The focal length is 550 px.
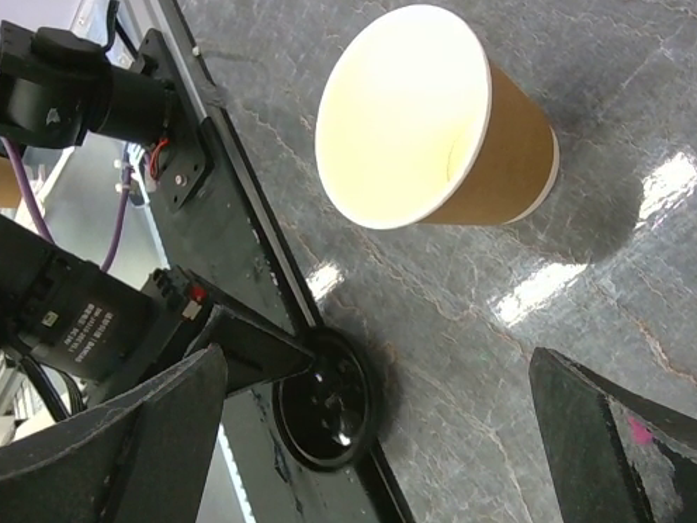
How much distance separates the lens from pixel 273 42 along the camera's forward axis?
44.0cm

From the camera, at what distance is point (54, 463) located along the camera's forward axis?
0.078 metres

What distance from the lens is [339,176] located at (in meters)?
0.240

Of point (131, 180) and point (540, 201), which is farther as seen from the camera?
point (131, 180)

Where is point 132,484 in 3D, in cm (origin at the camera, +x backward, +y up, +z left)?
(-9.6, -3.9, 3.7)

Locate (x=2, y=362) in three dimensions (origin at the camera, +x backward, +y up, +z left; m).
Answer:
(-0.772, -0.138, 0.473)

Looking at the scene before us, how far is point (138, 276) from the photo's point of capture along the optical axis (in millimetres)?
567

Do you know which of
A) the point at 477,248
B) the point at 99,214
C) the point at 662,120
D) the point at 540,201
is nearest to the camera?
the point at 662,120

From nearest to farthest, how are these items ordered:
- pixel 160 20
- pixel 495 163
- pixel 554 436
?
pixel 554 436 → pixel 495 163 → pixel 160 20

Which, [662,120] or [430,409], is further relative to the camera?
[430,409]

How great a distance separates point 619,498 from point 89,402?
0.278 metres

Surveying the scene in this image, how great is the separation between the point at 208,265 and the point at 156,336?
7.50 inches

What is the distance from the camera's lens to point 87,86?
17.63 inches

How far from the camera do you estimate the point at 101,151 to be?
0.654m

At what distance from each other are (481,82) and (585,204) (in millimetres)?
95

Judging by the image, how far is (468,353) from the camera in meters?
0.291

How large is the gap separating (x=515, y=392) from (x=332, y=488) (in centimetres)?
14.9

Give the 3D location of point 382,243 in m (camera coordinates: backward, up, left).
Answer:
(-0.341, 0.011, -0.022)

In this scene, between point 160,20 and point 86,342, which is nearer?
point 86,342

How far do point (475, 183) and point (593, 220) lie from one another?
0.081 m

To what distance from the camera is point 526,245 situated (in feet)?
0.894

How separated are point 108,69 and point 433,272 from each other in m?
0.337

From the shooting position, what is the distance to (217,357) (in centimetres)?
14.9
